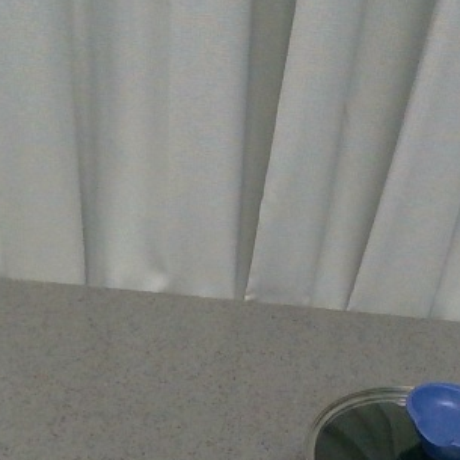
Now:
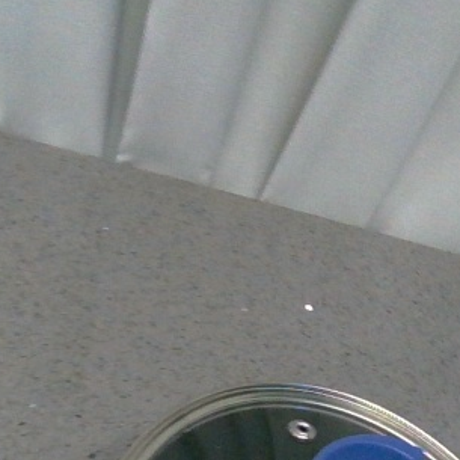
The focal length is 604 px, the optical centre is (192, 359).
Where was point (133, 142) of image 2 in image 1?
[254, 286]
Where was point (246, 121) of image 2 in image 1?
[329, 260]
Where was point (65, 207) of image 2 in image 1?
[220, 331]
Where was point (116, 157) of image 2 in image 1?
[245, 297]
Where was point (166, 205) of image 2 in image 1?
[284, 322]
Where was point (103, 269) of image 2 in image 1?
[254, 363]
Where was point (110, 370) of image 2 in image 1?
[275, 418]
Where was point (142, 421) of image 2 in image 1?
[302, 443]
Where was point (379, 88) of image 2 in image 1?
[414, 224]
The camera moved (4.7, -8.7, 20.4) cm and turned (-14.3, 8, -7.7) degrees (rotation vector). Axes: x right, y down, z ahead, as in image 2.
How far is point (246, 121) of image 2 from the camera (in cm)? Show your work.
In image 1: (329, 260)
Lens distortion: small
Without the rotation = (329, 260) rotated by (14.3, -8, 7.7) degrees = (272, 115)
Disparity in x = 272 - 246 = 26 px
Pixels from centre = 272 - 192 = 80 px
Depth = (focal length * move right - pixels from centre * move ahead) / disparity = (604 * 4.7 - 80 * 20.4) / 26 = (2838.8 - 1632) / 26 = 1206.8 / 26 = 46.4 cm
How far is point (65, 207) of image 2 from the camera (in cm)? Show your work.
In image 1: (220, 331)
Lens distortion: small
Without the rotation = (220, 331) rotated by (14.3, -8, 7.7) degrees = (149, 173)
Disparity in x = 149 - 65 = 84 px
Pixels from centre = 149 - 192 = -43 px
Depth = (focal length * move right - pixels from centre * move ahead) / disparity = (604 * 4.7 - (-43) * 20.4) / 84 = (2838.8 - (-877.2)) / 84 = 3716 / 84 = 44.2 cm
